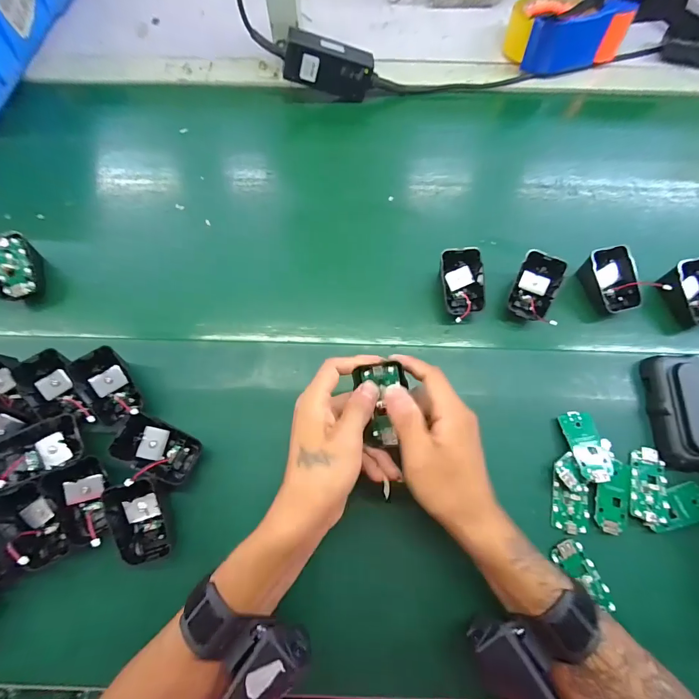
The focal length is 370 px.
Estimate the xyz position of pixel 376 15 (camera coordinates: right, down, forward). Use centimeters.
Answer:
(4.4, -54.4, 60.3)

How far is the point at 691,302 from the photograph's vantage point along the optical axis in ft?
1.313

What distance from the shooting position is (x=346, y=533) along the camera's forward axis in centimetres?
33.2

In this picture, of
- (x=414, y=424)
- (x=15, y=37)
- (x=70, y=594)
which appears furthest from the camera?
(x=15, y=37)

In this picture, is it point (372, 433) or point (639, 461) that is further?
point (639, 461)

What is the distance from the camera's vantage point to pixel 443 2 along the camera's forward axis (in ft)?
2.002

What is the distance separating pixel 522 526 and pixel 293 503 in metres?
0.222

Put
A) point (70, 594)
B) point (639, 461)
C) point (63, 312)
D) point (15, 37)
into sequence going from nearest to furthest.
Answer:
point (70, 594), point (639, 461), point (63, 312), point (15, 37)

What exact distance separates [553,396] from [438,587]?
0.213 m

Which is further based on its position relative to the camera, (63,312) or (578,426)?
(63,312)

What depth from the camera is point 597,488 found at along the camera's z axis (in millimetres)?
339

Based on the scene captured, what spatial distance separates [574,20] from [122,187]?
2.100ft

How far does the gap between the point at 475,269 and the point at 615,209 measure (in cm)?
22.2

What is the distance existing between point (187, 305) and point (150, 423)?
320 millimetres

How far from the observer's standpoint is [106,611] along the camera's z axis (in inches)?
12.01

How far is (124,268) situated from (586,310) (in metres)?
0.598

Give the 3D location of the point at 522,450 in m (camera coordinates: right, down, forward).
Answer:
(0.169, 0.099, 0.362)

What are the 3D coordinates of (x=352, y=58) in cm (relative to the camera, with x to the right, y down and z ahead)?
(0.4, -37.9, 48.2)

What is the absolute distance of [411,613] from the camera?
1.020 feet

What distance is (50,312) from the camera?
0.443 m

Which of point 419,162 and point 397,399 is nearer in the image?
point 397,399

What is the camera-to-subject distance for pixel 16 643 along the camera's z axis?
0.312 metres

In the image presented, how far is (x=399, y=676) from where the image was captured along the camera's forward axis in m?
0.292
